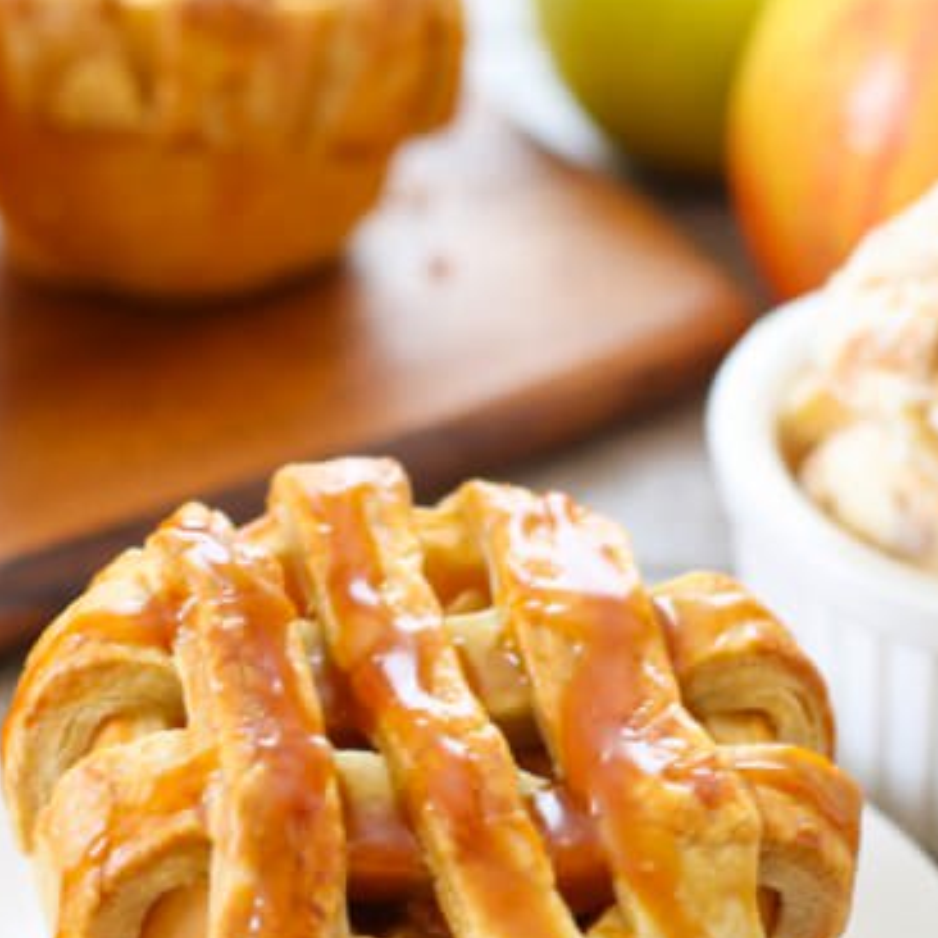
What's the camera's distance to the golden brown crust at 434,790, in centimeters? I'd say 37.9 cm.
